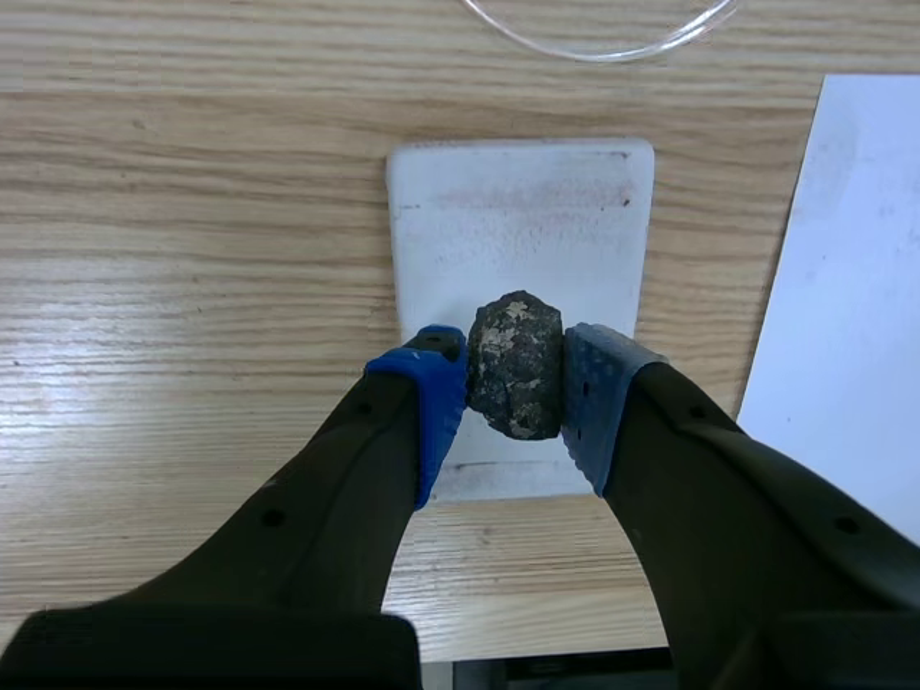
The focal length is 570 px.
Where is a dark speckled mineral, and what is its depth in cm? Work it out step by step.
Location: (515, 337)
Endpoints: (513, 437), (516, 292)
Span in the image = √((516 − 513)² + (437 − 292)²) = 145 px
Actual span ≈ 3.4 cm
Depth = focal length × actual span ÷ span in the image = 570 × 3.4 ÷ 145 = 13.4 cm
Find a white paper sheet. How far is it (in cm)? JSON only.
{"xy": [831, 398], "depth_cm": 17.6}
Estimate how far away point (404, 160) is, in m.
0.12
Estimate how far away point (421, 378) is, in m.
0.11
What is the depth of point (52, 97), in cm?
12.6
